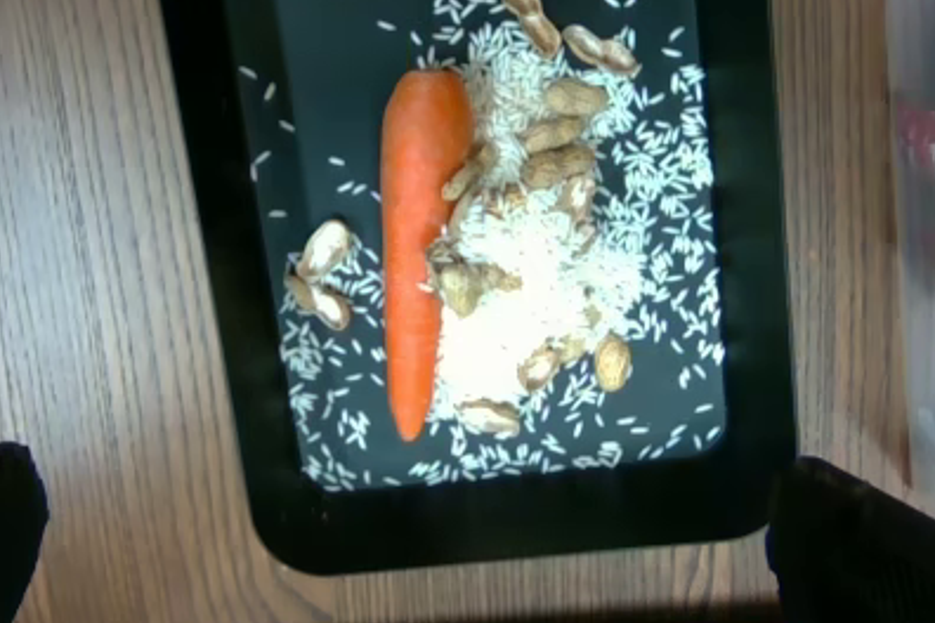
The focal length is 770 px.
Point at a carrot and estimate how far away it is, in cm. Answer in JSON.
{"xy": [430, 116], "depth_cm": 25.5}
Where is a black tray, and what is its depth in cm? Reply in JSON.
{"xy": [692, 499], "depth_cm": 29.5}
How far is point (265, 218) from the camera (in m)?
0.289
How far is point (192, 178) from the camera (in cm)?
28.2
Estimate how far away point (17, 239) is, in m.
0.298
